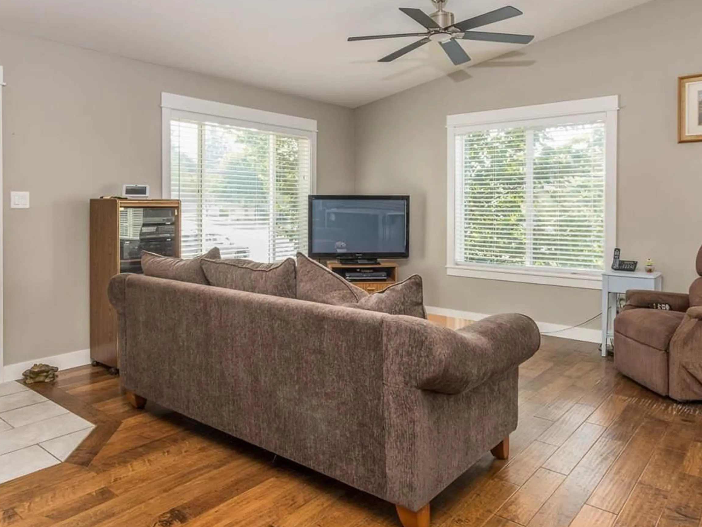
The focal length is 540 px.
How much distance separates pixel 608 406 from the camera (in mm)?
3305

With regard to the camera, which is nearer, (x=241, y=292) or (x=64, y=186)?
(x=241, y=292)

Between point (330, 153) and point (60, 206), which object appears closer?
point (60, 206)

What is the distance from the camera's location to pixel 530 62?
4.93 metres

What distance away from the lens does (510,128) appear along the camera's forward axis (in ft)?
16.7

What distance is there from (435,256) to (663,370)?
8.64ft

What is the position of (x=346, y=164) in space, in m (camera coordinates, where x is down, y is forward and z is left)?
(-1.19, 6.32, 0.06)

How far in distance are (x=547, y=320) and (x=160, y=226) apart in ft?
11.5

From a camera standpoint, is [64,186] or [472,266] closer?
[64,186]

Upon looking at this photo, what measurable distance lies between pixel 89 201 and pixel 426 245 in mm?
3346

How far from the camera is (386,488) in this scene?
6.52ft

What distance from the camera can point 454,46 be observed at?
346cm

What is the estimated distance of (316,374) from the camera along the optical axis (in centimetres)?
215

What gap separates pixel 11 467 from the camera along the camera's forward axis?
243 cm

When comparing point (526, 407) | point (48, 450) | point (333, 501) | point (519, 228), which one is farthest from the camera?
point (519, 228)

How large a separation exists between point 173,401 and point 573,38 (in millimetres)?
4396

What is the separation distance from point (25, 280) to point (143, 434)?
1.65 m

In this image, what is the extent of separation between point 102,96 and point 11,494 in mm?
2874

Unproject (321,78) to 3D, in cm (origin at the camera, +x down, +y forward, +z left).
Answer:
(-182, 514, 30)

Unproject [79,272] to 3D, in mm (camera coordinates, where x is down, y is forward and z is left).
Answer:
(60, 3974, 2033)

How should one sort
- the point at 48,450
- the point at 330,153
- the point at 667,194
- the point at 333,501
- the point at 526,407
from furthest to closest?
the point at 330,153
the point at 667,194
the point at 526,407
the point at 48,450
the point at 333,501

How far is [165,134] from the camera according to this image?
4.40 m

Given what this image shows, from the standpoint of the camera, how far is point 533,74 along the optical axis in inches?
195
